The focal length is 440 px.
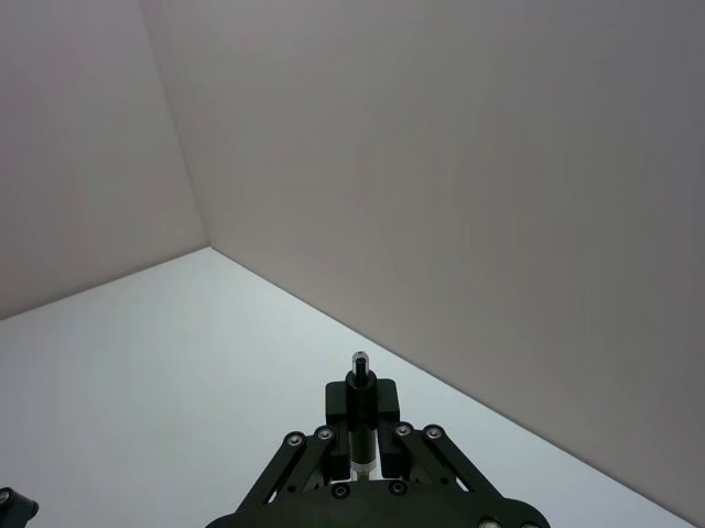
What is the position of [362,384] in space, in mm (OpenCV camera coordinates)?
(5, 44, 158)

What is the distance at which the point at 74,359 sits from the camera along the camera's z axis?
0.606 metres

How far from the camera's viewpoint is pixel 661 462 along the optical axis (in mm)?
315

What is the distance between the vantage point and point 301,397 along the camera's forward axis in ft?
1.586

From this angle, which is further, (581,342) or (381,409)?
(581,342)

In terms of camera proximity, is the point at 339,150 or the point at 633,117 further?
the point at 339,150

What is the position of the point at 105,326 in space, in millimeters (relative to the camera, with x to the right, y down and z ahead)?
(-381, 96, 671)

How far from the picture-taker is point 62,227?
737 mm

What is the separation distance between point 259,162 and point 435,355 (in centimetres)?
35.5

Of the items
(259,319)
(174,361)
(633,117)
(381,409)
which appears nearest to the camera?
(381,409)

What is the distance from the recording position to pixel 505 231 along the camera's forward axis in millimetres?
345

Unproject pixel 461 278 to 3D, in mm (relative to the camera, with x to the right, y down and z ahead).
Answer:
(104, 13, 405)

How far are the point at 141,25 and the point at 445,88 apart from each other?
2.034 ft

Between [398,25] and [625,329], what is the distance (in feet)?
0.936

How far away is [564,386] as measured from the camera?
358 mm

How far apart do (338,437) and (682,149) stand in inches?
9.32

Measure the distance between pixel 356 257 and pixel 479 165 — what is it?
0.713 ft

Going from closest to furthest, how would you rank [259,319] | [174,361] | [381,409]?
[381,409] → [174,361] → [259,319]

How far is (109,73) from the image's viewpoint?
2.314ft

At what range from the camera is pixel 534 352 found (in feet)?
1.211

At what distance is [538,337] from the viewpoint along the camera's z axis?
0.361m

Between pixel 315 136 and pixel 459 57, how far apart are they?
21.0 cm

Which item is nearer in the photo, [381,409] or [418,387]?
[381,409]
